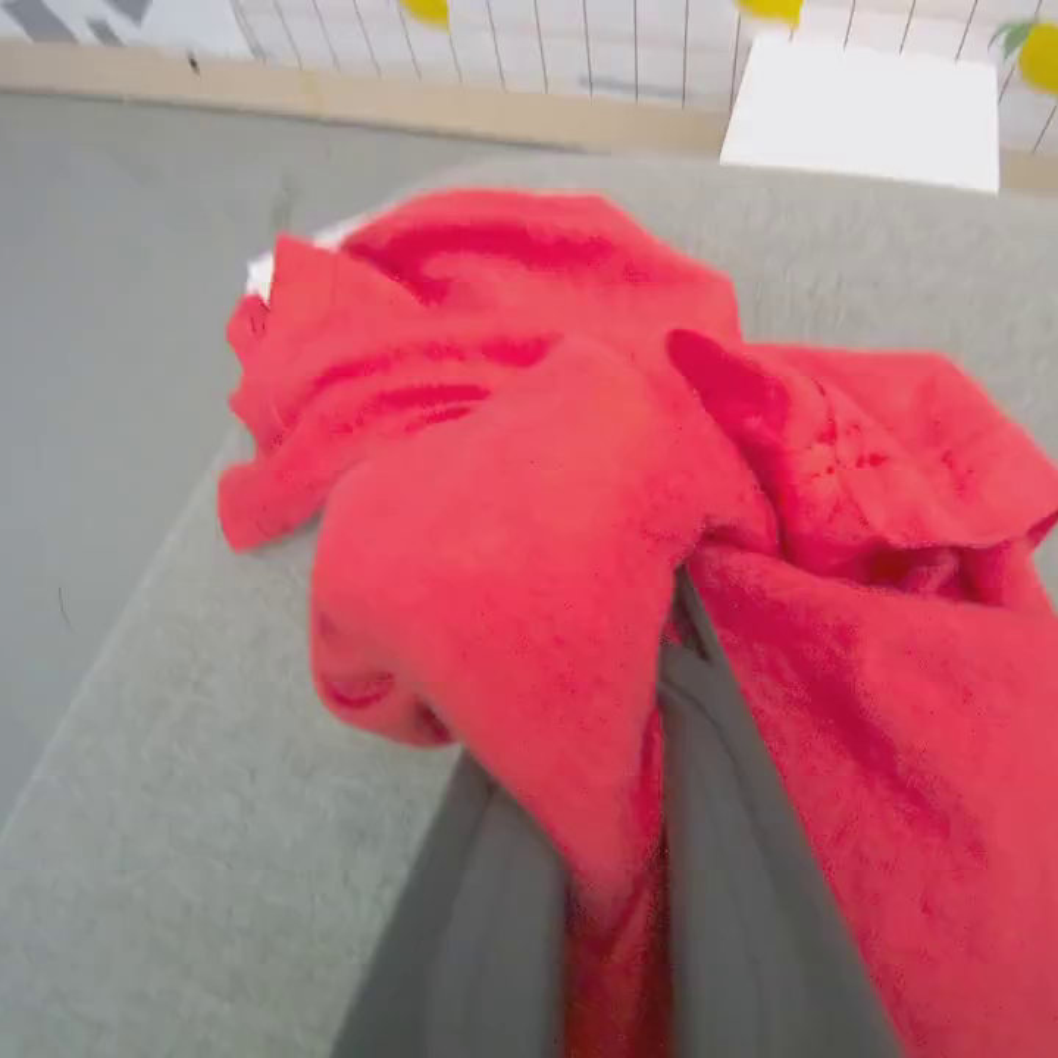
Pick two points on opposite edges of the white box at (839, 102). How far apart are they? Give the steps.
Actual span ≈ 22.4 cm
Endpoints: (739, 92), (999, 120)
Span in the image = √((999 - 739)² + (120 - 92)²) = 262 px
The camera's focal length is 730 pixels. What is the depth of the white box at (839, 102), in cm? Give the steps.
Distance from the camera = focal length × actual span / span in the image = 730 × 22.4 / 262 = 62.4 cm
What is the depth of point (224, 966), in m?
0.16
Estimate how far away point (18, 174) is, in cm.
95.5
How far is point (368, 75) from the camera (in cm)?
84.4
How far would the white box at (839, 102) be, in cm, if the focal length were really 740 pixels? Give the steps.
Distance from the camera = focal length × actual span / span in the image = 740 × 22.4 / 262 = 63.3 cm
